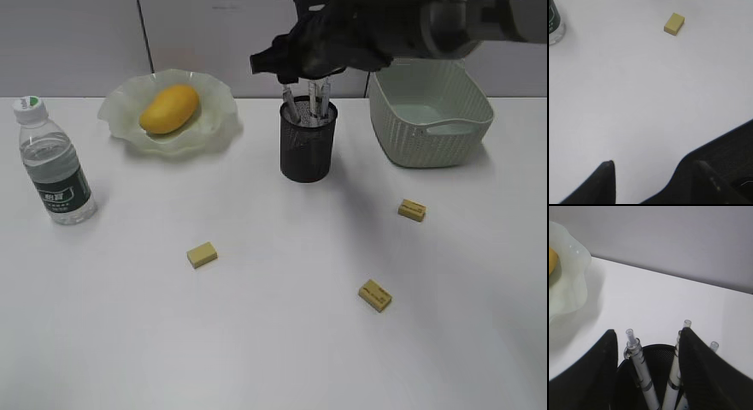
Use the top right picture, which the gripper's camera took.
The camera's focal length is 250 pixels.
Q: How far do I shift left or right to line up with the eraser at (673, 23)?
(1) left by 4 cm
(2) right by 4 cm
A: (2) right by 4 cm
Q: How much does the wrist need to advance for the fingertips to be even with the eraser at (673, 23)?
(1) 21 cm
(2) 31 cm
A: (2) 31 cm
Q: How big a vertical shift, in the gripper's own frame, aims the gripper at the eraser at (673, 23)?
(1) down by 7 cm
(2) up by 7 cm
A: (2) up by 7 cm
